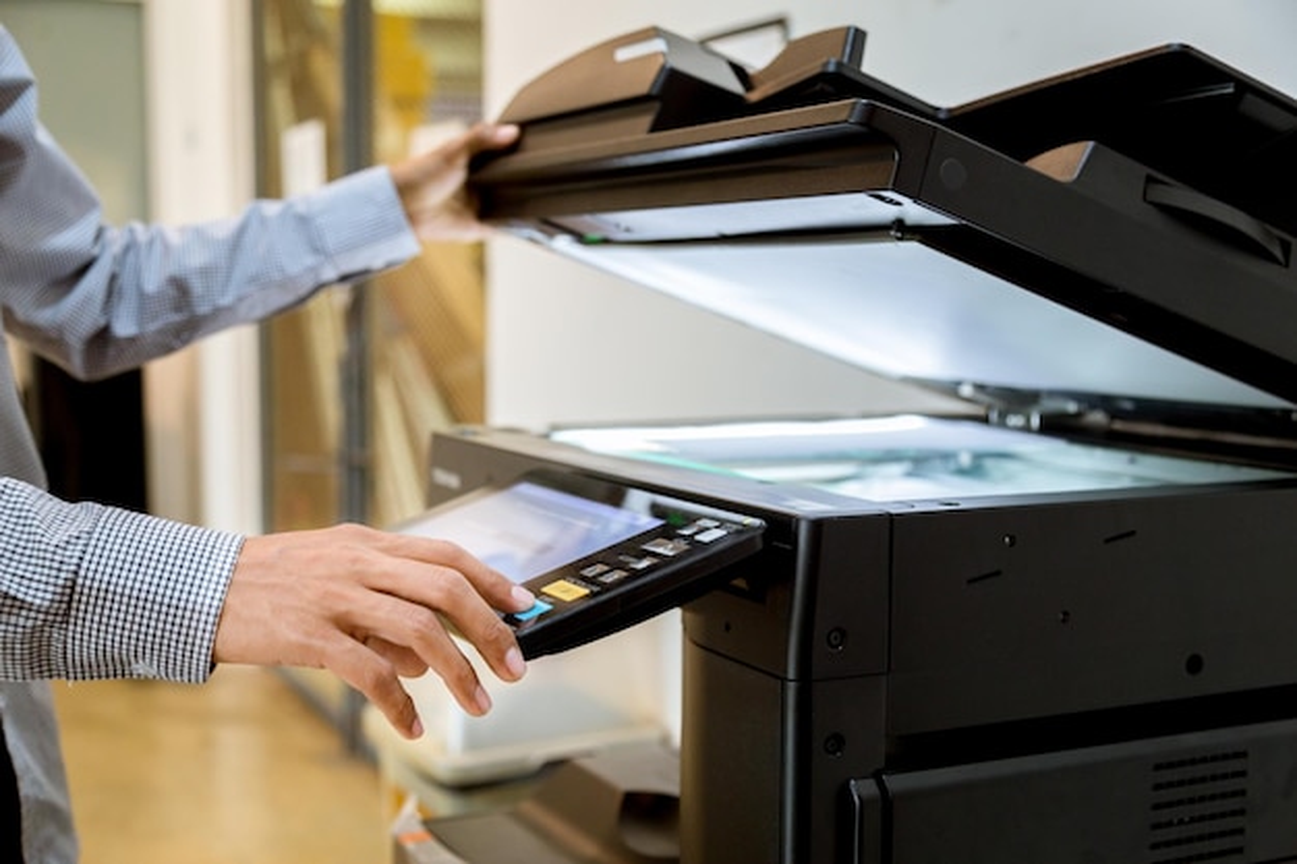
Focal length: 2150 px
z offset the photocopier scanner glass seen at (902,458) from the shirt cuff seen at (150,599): 13.9 inches
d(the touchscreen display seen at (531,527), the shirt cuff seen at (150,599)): 8.5 inches
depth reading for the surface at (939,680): 42.2 inches
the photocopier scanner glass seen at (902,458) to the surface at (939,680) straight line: 14.5 inches
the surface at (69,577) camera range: 42.8 inches
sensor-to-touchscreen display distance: 46.4 inches
